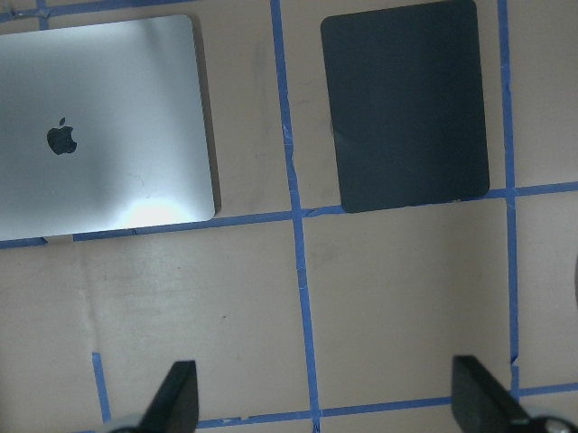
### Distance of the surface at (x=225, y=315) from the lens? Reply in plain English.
48.0cm, roughly.

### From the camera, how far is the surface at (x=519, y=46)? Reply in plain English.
Looks like 44.4cm.

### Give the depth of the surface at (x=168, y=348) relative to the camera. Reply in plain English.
The depth is 48.5cm.

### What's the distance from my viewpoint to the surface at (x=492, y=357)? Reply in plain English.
Approximately 49.0cm.

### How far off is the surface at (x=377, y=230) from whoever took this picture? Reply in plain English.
About 46.9cm from the camera.

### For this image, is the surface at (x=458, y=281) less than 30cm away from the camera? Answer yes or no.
No

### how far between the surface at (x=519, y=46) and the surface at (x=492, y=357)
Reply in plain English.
Roughly 35.2cm.

